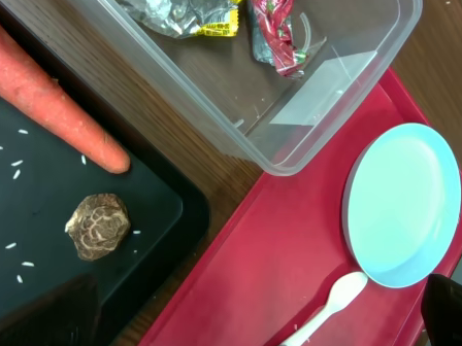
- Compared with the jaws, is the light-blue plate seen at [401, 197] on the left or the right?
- The answer is right.
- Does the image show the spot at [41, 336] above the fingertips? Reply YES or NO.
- NO.
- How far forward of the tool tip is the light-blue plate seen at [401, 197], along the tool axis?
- About 27.0 centimetres, forward only.
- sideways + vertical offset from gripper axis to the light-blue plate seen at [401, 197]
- It's 16.2 centimetres right and 12.6 centimetres down in the gripper's frame.
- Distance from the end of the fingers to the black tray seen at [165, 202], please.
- Roughly 18.8 centimetres.
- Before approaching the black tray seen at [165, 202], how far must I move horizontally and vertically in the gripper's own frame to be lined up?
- The sideways and vertical offset from the gripper's axis to the black tray seen at [165, 202] is 7.8 centimetres left and 6.6 centimetres down.
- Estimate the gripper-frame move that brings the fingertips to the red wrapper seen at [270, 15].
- The TCP reaches the red wrapper seen at [270, 15] after a tool-frame translation of 0.6 centimetres right, 6.8 centimetres up and 24.0 centimetres forward.
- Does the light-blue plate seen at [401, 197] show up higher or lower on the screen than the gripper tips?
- In the image, the light-blue plate seen at [401, 197] appears higher than the gripper tips.
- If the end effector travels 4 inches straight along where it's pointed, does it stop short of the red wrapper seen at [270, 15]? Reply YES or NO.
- YES
